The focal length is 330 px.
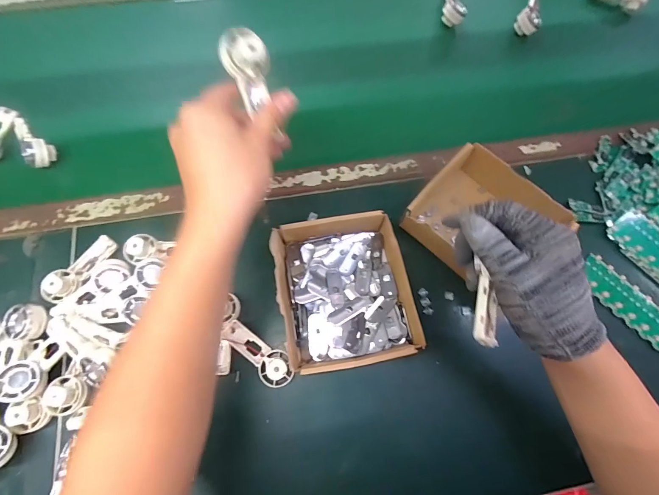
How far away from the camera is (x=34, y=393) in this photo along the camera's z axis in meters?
0.339

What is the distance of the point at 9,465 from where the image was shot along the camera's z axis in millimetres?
338

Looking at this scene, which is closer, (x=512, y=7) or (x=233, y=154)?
(x=233, y=154)

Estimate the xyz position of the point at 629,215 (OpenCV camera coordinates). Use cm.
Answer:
(40.4, -4.3, 43.8)

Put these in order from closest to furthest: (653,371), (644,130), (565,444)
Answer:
(565,444) → (653,371) → (644,130)

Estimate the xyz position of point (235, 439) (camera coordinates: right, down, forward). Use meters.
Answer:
(-0.104, 0.213, 0.361)

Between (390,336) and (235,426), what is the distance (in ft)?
0.665

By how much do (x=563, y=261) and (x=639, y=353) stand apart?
0.958 feet

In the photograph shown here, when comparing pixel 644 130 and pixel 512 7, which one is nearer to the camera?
pixel 644 130

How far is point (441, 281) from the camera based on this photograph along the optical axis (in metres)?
0.419

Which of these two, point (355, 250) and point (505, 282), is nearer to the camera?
point (505, 282)

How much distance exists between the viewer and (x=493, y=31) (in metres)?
0.568

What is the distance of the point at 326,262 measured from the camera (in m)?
0.414

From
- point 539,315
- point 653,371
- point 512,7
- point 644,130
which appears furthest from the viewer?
point 512,7

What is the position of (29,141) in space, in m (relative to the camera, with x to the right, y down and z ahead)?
(-0.400, -0.141, 0.433)

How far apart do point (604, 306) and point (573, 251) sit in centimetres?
24.7

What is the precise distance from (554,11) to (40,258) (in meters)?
0.897

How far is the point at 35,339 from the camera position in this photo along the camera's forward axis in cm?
36.9

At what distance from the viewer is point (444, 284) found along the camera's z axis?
0.417 m

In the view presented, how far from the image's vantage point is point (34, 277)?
1.326 feet

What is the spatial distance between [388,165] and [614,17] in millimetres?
526

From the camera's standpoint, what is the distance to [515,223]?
0.268 metres

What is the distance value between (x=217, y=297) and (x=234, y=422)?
195 mm
